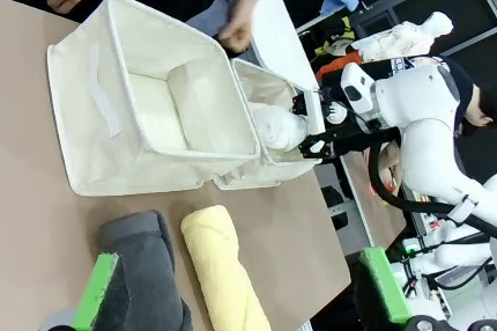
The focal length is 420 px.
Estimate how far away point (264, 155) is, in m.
0.713
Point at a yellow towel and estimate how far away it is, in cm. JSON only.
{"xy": [240, 323], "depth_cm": 56.3}
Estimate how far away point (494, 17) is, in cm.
415.0
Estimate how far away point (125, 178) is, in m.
0.501
